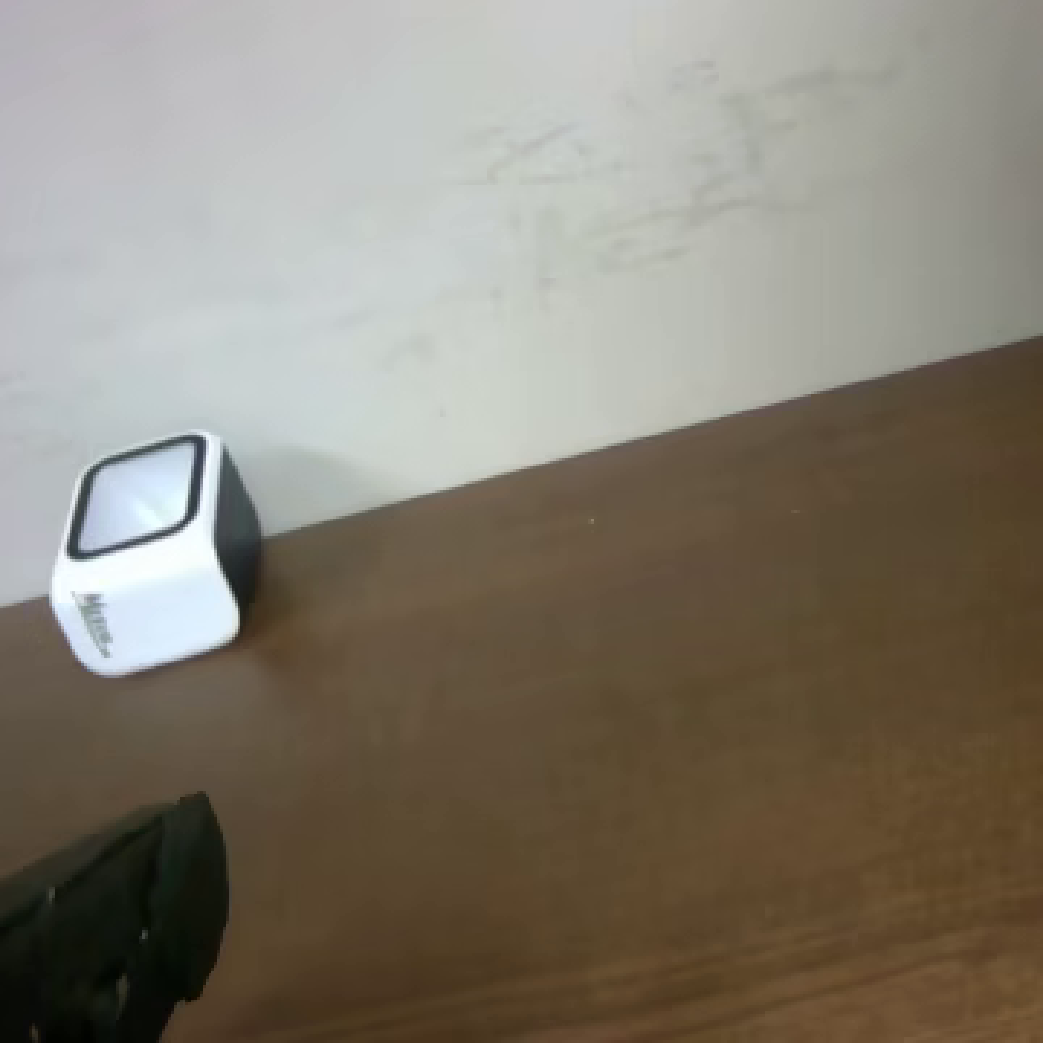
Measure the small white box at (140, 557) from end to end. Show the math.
Physical span ≈ 11.5 cm
Opposite edges: (54, 583), (257, 524)
Span in pixels = √((257 - 54)² + (583 - 524)²) = 211 px
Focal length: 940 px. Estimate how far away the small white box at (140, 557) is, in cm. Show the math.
Depth = focal length · physical span / span in pixels = 940 · 11.5 / 211 = 51.2 cm
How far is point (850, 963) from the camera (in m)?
0.273
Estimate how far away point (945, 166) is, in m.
0.581
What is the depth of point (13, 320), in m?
0.558
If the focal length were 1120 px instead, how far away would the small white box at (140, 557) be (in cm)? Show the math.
Depth = focal length · physical span / span in pixels = 1120 · 11.5 / 211 = 61.0 cm
